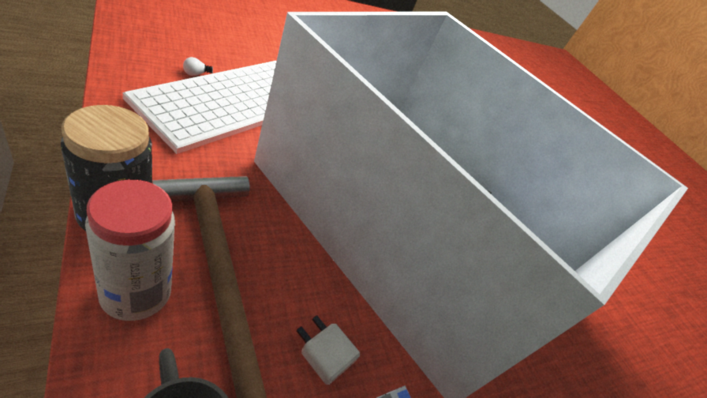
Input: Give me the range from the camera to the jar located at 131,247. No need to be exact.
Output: ~31 cm
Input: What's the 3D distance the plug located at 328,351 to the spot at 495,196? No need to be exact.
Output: ~39 cm
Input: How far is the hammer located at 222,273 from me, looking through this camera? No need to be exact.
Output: ~42 cm
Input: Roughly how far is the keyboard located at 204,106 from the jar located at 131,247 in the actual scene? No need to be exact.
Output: ~35 cm
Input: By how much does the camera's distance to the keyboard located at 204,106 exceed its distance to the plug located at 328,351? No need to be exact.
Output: ~20 cm
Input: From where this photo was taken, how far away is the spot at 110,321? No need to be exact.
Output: ~38 cm
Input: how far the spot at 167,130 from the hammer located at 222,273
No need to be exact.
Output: ~24 cm
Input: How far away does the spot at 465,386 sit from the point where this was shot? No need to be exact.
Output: ~41 cm
